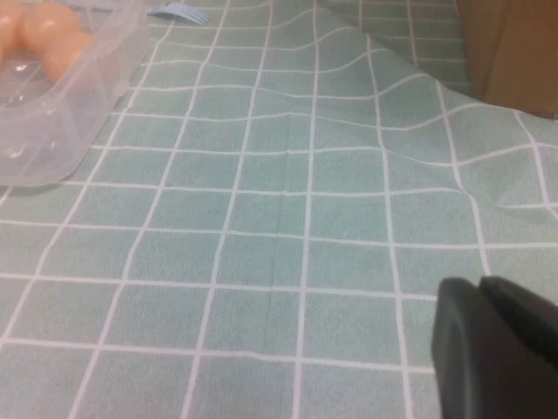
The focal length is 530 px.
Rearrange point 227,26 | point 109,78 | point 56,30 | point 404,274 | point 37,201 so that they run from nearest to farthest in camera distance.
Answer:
point 404,274
point 37,201
point 109,78
point 56,30
point 227,26

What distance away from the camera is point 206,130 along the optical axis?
382 millimetres

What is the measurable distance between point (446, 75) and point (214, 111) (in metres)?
0.194

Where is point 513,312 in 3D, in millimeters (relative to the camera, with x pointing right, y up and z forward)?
(42, -17, 93)

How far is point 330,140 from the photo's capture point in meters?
0.365

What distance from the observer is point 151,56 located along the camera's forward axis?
1.530 ft

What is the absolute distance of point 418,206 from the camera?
0.313 metres

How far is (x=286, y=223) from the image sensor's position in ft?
1.009

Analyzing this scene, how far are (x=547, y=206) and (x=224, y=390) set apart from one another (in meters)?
0.212

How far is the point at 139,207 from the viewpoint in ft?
1.063

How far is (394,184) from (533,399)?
273 millimetres

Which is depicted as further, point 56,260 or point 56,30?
point 56,30

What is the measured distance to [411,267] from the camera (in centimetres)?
28.0

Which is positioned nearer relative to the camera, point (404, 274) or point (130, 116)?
point (404, 274)

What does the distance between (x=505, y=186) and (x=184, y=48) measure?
0.983ft

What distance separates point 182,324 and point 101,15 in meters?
0.365

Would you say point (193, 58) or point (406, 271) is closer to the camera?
point (406, 271)

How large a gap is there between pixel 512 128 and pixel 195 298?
23.6 cm

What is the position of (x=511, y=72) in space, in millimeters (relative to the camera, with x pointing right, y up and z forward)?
(163, 98, 361)

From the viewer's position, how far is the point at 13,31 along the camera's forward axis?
445mm

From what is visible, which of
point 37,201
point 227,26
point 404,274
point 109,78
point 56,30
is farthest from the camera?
point 227,26

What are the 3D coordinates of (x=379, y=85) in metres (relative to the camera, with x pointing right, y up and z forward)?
(0.083, 0.101, 0.409)

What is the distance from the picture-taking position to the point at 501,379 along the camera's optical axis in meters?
0.069
